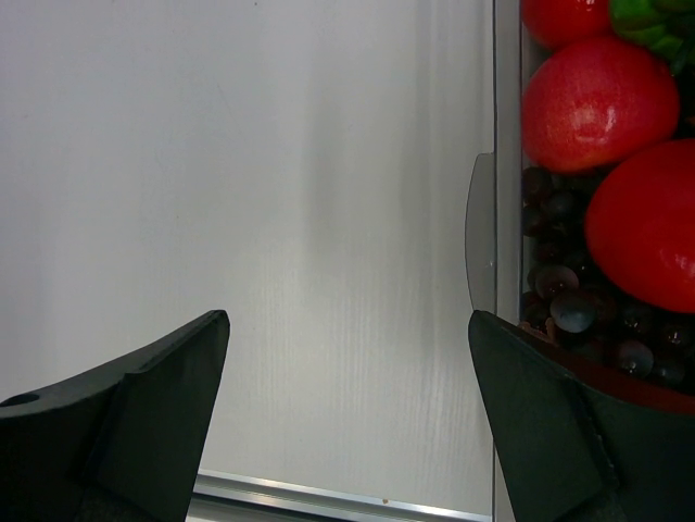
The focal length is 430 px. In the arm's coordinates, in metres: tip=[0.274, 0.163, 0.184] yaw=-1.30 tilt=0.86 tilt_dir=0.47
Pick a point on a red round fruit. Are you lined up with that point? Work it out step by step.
Red round fruit: at (599, 102)
Going straight down, the gripper lands at: (400, 283)
Offset right in the picture ~ 0.110 m
Offset up in the picture ~ 0.099 m
Picture right, in the arm's axes = (cos(yaw), sin(yaw)) = (cos(-1.30), sin(-1.30)) = (0.267, -0.964)
Picture up, in the arm's axes = (-sin(yaw), cos(yaw)) = (0.964, 0.267)
Move = offset right * picture right + offset up * picture up = 0.110 * (0.267, -0.964) + 0.099 * (0.964, 0.267) = (0.125, -0.080) m
New position = tip + move = (0.274, 0.163) + (0.125, -0.080) = (0.399, 0.083) m
Length of the move = sqrt(0.125**2 + (-0.080)**2) = 0.148 m
Lined up (within 0.02 m)? 0.148 >= 0.02, so no
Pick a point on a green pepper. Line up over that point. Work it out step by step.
Green pepper: at (659, 26)
Going straight down, the gripper lands at: (400, 283)
Offset right in the picture ~ 0.128 m
Offset up in the picture ~ 0.126 m
Picture right, in the arm's axes = (cos(yaw), sin(yaw)) = (cos(-1.30), sin(-1.30)) = (0.267, -0.964)
Picture up, in the arm's axes = (-sin(yaw), cos(yaw)) = (0.964, 0.267)
Move = offset right * picture right + offset up * picture up = 0.128 * (0.267, -0.964) + 0.126 * (0.964, 0.267) = (0.156, -0.090) m
New position = tip + move = (0.274, 0.163) + (0.156, -0.090) = (0.430, 0.073) m
Length of the move = sqrt(0.156**2 + (-0.090)**2) = 0.180 m
Lined up already (within 0.02 m)? 0.180 >= 0.02, so no
